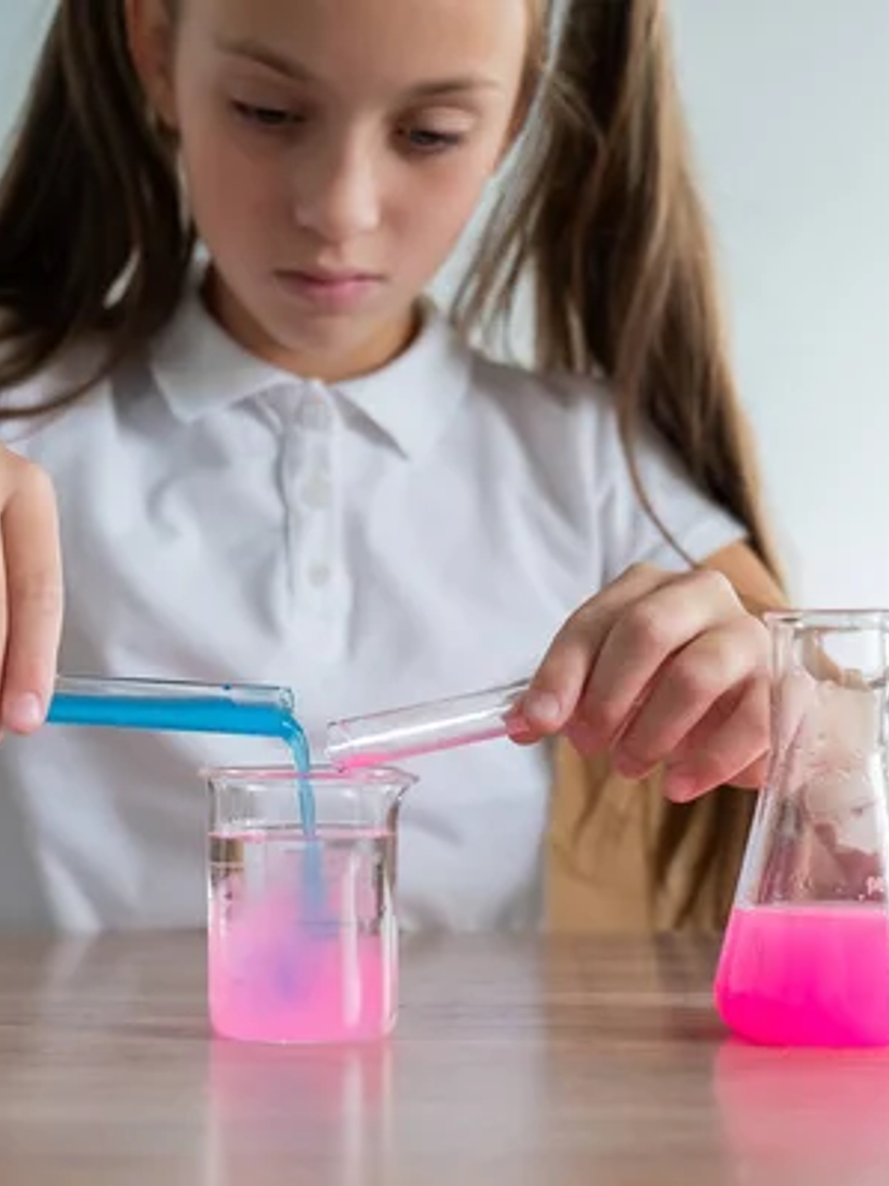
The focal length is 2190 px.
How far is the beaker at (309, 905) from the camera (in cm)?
71.6
